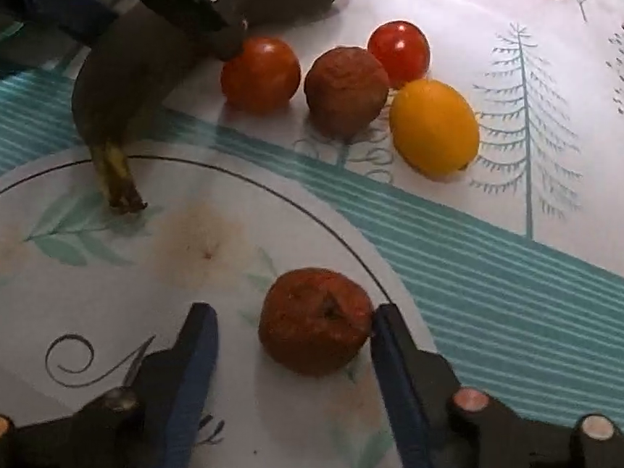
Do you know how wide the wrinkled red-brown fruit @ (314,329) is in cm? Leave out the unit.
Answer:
2.9
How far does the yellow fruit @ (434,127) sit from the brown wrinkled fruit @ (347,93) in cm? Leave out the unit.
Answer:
3.2
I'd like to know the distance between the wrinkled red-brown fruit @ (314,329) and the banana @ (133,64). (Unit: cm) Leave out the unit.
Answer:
10.7
